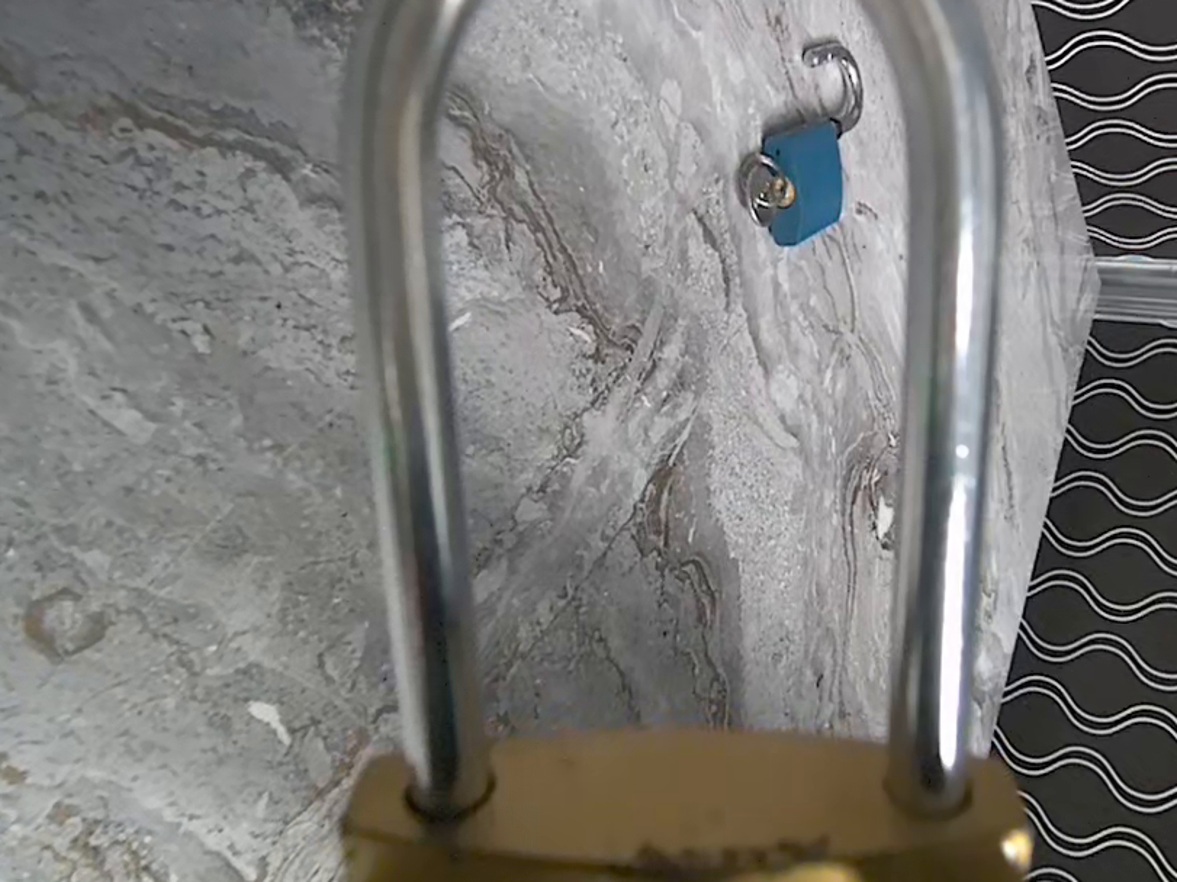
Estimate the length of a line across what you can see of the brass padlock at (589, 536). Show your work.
Actual span ≈ 4.6 cm
Opposite edges: (380, 536), (978, 536)
Apparent span = 978 - 380 = 598 px
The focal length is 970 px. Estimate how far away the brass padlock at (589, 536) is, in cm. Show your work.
Distance = focal length × actual span / apparent span = 970 × 4.6 / 598 = 7.5 cm
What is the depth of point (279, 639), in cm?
21.3
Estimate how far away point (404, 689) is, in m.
0.079
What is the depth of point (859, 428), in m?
0.447
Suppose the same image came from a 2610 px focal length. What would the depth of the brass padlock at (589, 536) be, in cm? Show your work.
Distance = focal length × actual span / apparent span = 2610 × 4.6 / 598 = 20.1 cm
